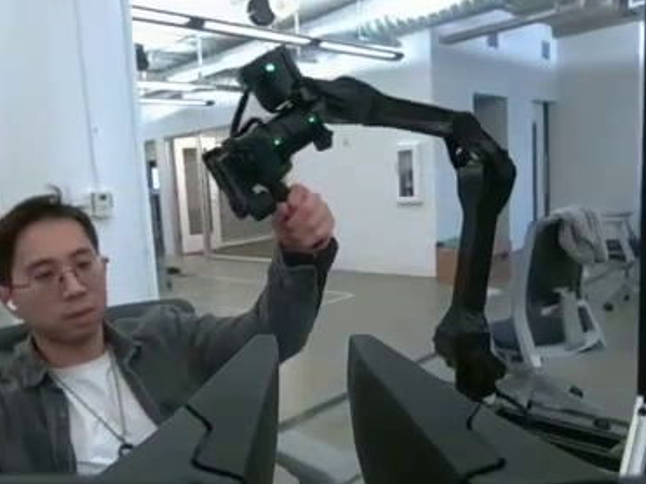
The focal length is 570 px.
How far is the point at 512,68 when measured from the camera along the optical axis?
5.933 m

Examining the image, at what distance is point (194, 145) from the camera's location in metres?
6.008

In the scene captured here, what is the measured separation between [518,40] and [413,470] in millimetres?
6471

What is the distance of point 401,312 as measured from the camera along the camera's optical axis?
476.6 centimetres

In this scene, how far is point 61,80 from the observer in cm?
250.6

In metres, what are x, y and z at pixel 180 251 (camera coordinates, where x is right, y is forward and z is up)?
(-1.583, 6.105, -0.108)

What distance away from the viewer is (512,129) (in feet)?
19.753

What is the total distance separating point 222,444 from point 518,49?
6.475 m

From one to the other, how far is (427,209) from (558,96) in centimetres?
173.1

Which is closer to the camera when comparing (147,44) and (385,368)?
(385,368)

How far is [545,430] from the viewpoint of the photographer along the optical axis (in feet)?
2.657

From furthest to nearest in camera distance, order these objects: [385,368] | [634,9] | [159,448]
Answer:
[634,9] → [385,368] → [159,448]

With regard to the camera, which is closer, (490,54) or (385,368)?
(385,368)

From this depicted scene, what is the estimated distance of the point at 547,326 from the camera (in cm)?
266.6

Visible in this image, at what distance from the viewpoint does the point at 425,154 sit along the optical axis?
5.846 m

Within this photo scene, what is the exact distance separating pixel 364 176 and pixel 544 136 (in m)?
1.869

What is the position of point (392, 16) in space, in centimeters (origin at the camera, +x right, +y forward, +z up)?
(60.1, 513.2, 199.4)

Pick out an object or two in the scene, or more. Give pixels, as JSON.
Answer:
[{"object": "person", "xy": [87, 376]}]
